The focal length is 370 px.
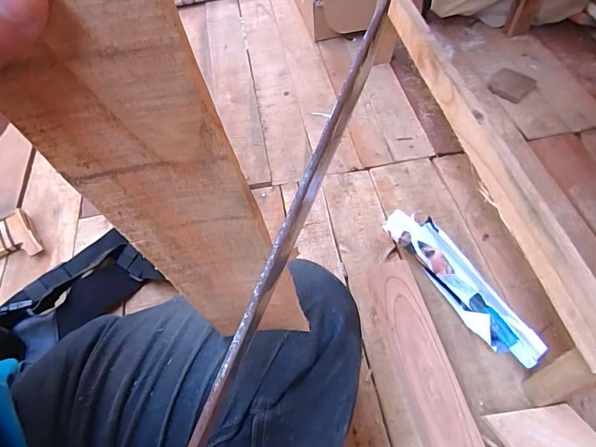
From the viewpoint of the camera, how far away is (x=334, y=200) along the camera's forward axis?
0.657m

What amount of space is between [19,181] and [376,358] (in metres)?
0.712

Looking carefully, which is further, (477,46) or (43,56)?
(477,46)

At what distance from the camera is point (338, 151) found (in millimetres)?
714

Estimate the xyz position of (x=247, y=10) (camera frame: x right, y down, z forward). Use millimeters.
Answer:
(-137, -585, 1020)

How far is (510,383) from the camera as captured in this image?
1.579 ft

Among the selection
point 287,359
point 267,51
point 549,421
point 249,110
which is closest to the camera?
point 287,359

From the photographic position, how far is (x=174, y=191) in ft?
0.594

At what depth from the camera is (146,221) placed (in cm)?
19.4

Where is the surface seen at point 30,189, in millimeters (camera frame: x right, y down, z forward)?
(-505, -64, 702)

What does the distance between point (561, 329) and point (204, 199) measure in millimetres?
552

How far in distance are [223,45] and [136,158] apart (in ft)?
2.840

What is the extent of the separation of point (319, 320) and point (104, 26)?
0.798 feet

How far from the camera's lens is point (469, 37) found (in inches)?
35.16

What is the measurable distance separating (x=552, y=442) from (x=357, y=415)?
22.5 centimetres

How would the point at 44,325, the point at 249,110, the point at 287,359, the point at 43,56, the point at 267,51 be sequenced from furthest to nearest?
1. the point at 267,51
2. the point at 249,110
3. the point at 44,325
4. the point at 287,359
5. the point at 43,56

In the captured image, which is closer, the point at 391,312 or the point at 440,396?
the point at 440,396

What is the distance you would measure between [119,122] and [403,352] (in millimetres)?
442

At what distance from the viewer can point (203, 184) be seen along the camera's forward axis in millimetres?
176

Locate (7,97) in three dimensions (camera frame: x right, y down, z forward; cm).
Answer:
(-10.6, -4.6, 13.5)

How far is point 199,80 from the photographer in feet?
0.432

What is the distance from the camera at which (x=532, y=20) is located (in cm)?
86.7

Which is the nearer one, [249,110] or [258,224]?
[258,224]
